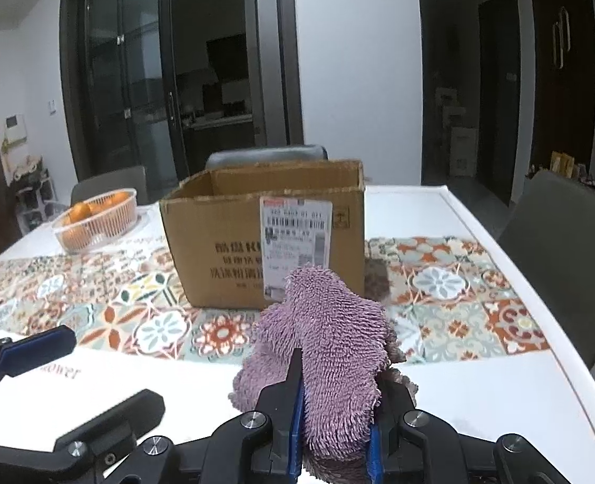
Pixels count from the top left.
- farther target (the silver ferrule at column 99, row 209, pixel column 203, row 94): can't see any silver ferrule
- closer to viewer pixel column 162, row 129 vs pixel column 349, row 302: pixel column 349, row 302
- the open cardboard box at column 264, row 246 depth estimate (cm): 34.9
